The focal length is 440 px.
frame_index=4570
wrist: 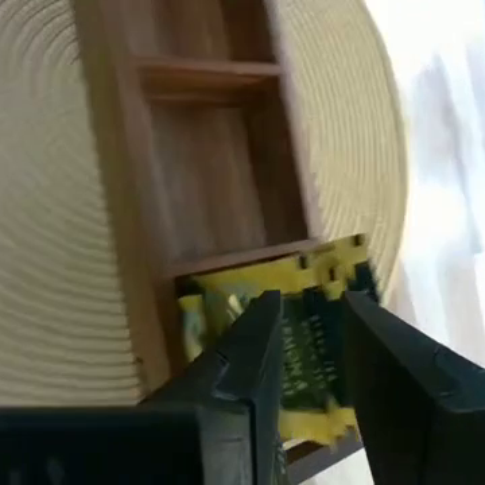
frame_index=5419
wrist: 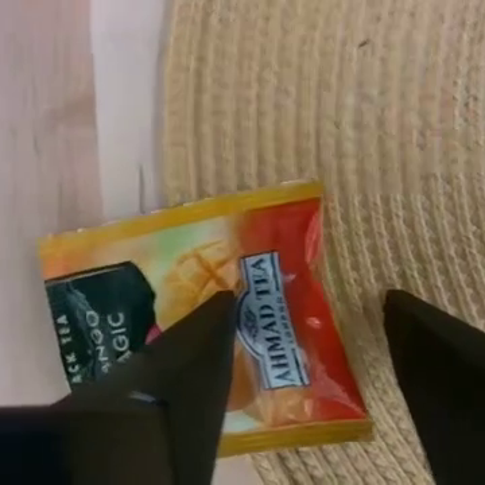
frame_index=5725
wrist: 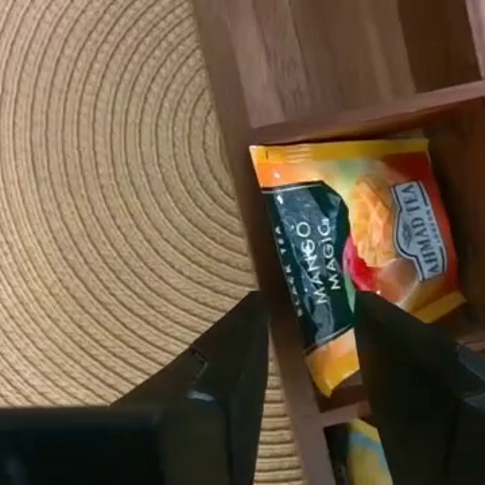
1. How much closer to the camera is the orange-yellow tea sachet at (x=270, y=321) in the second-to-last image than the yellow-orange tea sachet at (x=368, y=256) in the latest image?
28 mm.
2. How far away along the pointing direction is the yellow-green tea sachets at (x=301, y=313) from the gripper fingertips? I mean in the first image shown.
36 mm.
